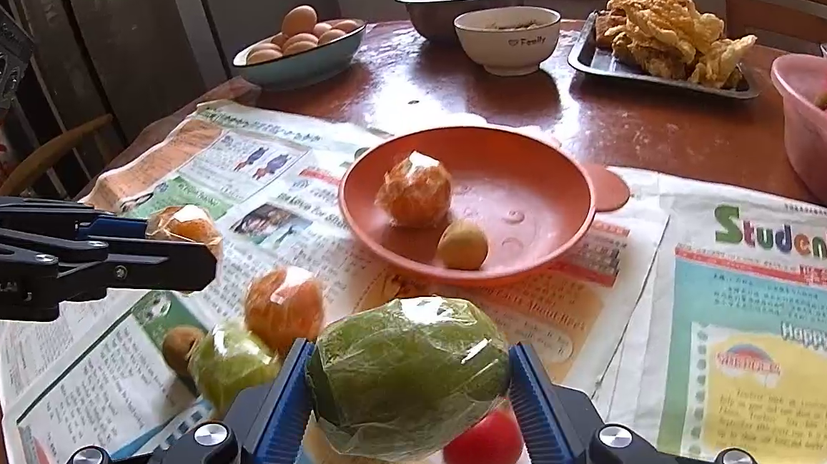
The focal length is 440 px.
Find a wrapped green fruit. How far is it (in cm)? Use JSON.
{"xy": [411, 375], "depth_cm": 9.6}
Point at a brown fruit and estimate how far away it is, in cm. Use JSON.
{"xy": [180, 347], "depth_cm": 19.6}
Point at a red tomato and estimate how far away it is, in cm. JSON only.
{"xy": [484, 445], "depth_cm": 13.9}
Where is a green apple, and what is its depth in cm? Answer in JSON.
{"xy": [232, 368], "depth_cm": 16.2}
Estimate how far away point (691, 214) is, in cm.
22.9
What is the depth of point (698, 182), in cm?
24.5
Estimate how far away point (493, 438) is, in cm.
14.0
